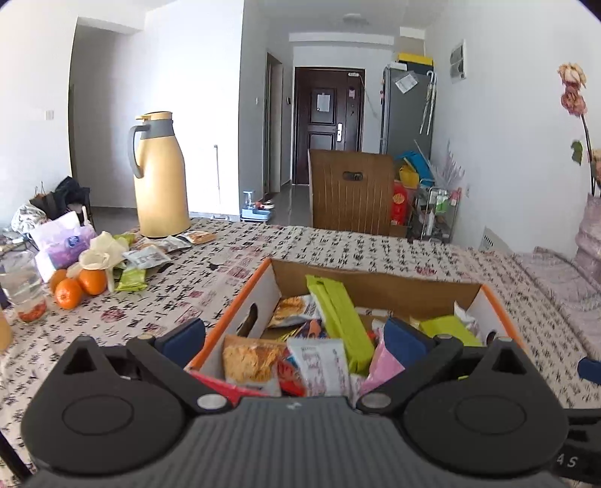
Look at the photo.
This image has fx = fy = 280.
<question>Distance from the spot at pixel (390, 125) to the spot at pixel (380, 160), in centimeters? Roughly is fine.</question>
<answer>188 cm</answer>
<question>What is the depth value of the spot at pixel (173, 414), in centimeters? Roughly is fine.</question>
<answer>5 cm</answer>
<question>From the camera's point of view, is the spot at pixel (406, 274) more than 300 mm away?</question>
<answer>Yes</answer>
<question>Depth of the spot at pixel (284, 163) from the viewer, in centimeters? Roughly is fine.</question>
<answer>430 cm</answer>
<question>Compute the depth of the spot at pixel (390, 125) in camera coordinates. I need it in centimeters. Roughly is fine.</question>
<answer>268 cm</answer>
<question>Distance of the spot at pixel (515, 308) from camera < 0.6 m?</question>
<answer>Yes</answer>
